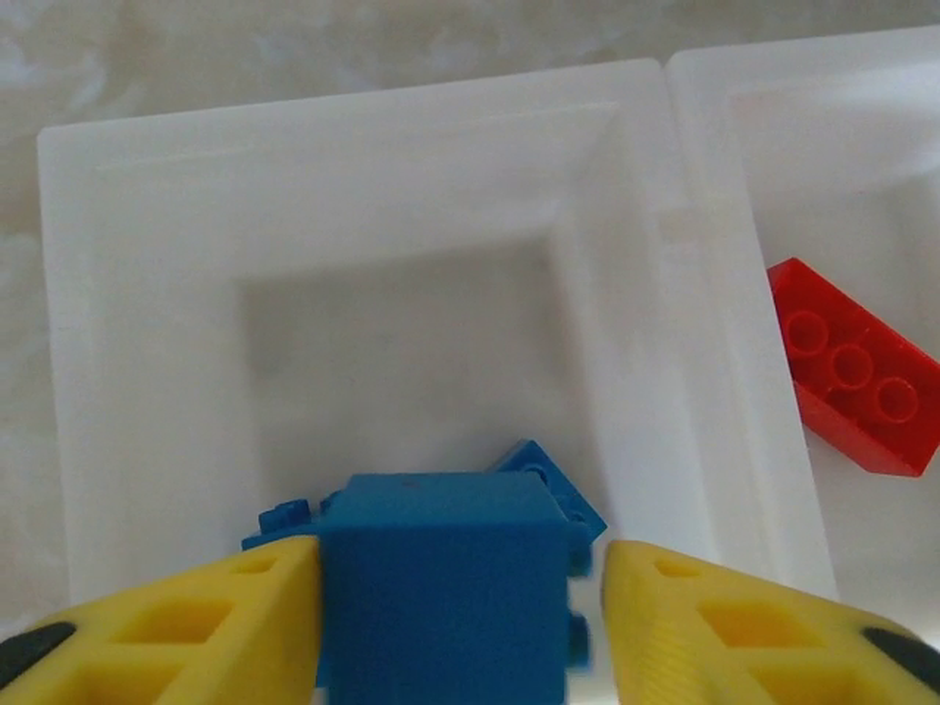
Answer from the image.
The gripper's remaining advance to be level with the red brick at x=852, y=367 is 7.9 centimeters.
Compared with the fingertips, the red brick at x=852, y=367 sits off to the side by 11.2 centimeters to the right.
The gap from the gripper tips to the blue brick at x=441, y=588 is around 1.0 centimeters.
